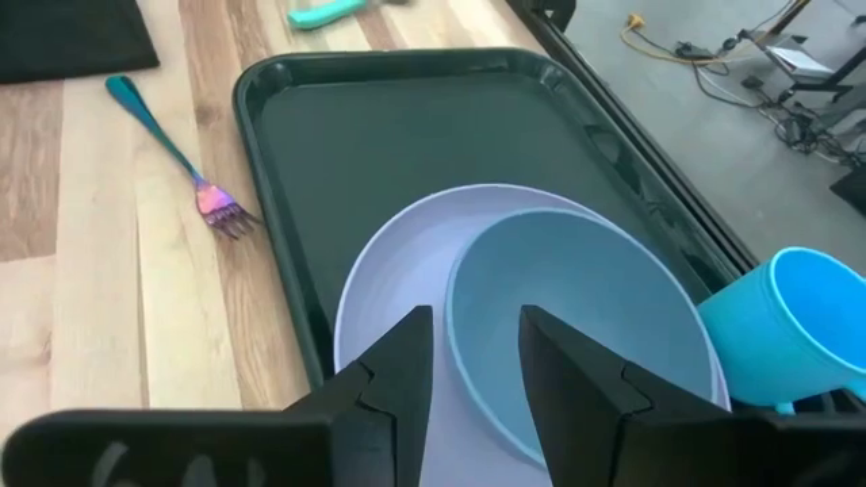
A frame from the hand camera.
- L/R offset to the lavender plate at pixel (393, 271) from the tips? (Unit: inches) Return JSON. Count right as positive.
- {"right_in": -1.6}
- How far should the hand move laterally to line up with the blue bowl at pixel (593, 283)? (Unit: inches) Return JSON. Use signs: + is right.
- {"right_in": 3.7}
- Distance of the lavender plate at pixel (393, 271) from the lens? (Unit: inches) Return JSON.
- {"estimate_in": 11.7}
- Along the gripper's pointing direction, would the blue bowl at pixel (593, 283) lie beyond a 20 in advance? Return JSON.
- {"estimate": false}
